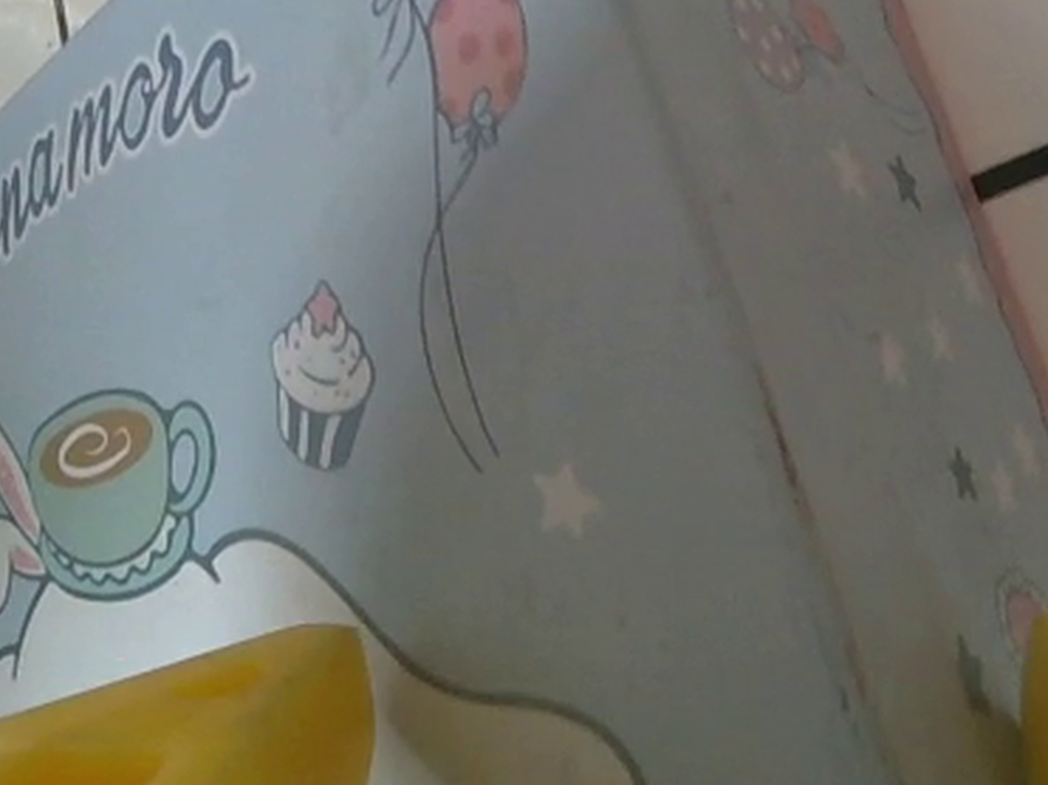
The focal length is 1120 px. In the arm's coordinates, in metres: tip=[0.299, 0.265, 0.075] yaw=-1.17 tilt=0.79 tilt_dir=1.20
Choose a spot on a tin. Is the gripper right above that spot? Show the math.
Tin: at (475, 286)
Going straight down, the gripper lands at: (693, 677)
Gap right in the image ≈ -0.011 m
Gap up in the image ≈ 0.033 m
Image right, in the arm's axes = (cos(yaw), sin(yaw)) = (cos(-1.17), sin(-1.17)) = (0.390, -0.921)
Image up, in the arm's axes = (-sin(yaw), cos(yaw)) = (0.921, 0.390)
Move = gap right × image right + gap up × image up = -0.011 × (0.390, -0.921) + 0.033 × (0.921, 0.390) = (0.026, 0.023) m
New position = tip + move = (0.299, 0.265) + (0.026, 0.023) = (0.325, 0.288) m
Length of the move = √(0.026² + 0.023²) = 0.035 m
Lined up (within 0.02 m)? 0.035 ≥ 0.02, so no
